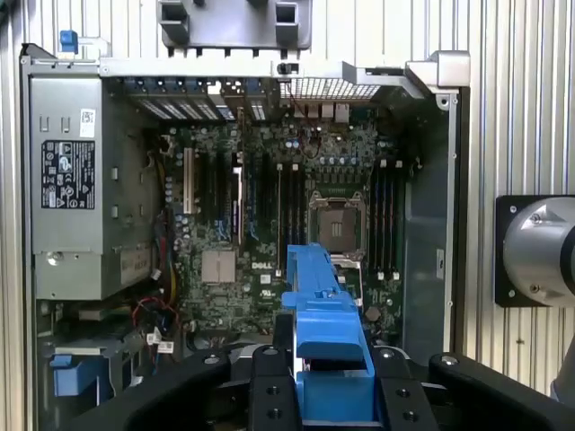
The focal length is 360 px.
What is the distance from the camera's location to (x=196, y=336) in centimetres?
49.7

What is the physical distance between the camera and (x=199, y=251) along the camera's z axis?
48.8cm

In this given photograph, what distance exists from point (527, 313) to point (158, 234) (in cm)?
53.2

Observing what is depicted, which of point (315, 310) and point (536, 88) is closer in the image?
point (315, 310)

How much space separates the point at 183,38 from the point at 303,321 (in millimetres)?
484

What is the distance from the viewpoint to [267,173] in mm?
481

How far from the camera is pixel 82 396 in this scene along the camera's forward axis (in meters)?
0.418

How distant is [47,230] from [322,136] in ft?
1.095

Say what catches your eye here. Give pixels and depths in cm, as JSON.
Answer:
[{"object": "motherboard", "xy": [269, 206], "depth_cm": 48.3}, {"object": "disk", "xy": [324, 332], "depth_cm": 10.9}]

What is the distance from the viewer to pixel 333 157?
48.0 centimetres

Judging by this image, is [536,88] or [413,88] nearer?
[413,88]

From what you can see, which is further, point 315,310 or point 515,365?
point 515,365

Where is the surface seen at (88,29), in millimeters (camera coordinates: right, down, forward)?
(-278, -267, 491)

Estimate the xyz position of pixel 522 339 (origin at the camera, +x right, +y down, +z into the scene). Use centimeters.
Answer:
(34.9, 17.7, 52.2)

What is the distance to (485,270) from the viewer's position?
0.518 m

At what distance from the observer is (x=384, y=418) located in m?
0.087

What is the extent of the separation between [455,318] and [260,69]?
0.299 m

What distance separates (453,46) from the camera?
497 mm
